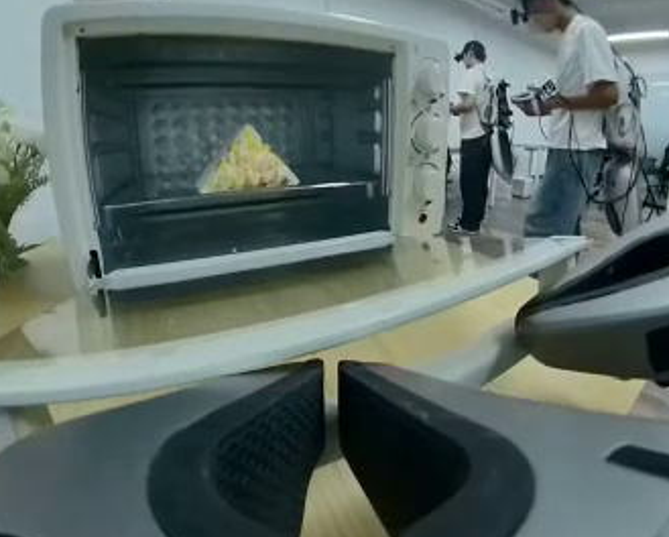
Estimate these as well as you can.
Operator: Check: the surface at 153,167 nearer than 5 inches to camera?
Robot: nope
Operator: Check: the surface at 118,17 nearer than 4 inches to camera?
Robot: nope
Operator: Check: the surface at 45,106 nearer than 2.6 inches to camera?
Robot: nope
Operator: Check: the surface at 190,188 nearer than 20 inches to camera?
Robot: yep
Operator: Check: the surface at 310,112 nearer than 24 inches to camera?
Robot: yep
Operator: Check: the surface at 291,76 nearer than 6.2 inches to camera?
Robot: nope
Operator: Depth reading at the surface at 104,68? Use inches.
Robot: 7.8
